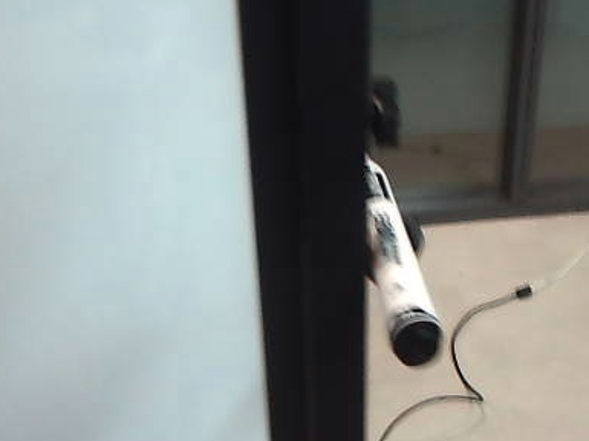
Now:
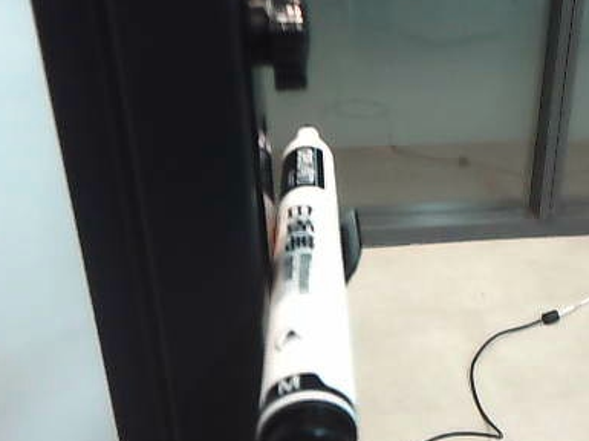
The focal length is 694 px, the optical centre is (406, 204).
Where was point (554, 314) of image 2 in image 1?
[527, 290]
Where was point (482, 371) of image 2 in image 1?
[462, 342]
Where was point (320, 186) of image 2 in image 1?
[385, 197]
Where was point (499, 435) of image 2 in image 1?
[479, 398]
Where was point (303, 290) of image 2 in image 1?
[398, 263]
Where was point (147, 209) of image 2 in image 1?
[312, 220]
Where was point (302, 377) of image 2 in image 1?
[413, 311]
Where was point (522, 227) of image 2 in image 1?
[495, 210]
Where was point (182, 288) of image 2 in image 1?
[327, 265]
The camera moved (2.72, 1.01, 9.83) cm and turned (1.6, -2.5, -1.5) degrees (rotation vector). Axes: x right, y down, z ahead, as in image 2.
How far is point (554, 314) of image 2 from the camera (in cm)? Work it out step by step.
In image 1: (527, 290)
Lens distortion: small
Corrected for the turn = (527, 290) rotated by (-1.6, 2.5, 1.5) degrees = (556, 314)
Disparity in x = 556 - 554 = 2 px, too small to triangulate
Estimated depth ≈ 164.5 cm
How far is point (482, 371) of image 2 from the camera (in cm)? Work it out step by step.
In image 1: (462, 342)
Lens distortion: small
Corrected for the turn = (462, 342) rotated by (-1.6, 2.5, 1.5) degrees = (489, 365)
Disparity in x = 489 - 482 = 7 px, too small to triangulate
Estimated depth ≈ 148.2 cm
